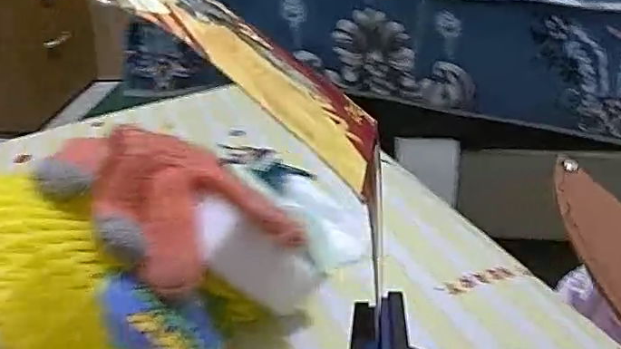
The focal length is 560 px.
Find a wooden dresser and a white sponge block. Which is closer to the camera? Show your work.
Wooden dresser: at (0, 41), depth: about 118.2 cm
White sponge block: at (272, 275), depth: about 25.5 cm
Compare the depths: 25.5 < 118.2
Closer to the camera: white sponge block
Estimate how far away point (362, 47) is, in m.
0.65
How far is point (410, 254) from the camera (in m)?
0.34
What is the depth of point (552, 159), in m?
0.75
